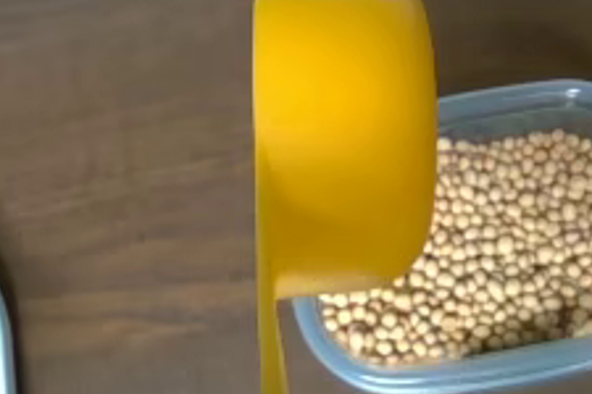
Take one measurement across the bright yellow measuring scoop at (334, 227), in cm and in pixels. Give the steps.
Physical span ≈ 2.2 cm
Opposite edges: (259, 227), (427, 227)
Span in pixels = 427 − 259 = 168 px
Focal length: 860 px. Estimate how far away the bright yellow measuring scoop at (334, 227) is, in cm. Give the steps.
Distance = focal length × physical span ÷ span in pixels = 860 × 2.2 ÷ 168 = 11.3 cm
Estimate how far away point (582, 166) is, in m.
0.377
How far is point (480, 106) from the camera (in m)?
0.361
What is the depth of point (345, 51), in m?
0.108
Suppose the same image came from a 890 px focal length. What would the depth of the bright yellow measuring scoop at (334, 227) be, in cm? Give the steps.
Distance = focal length × physical span ÷ span in pixels = 890 × 2.2 ÷ 168 = 11.7 cm
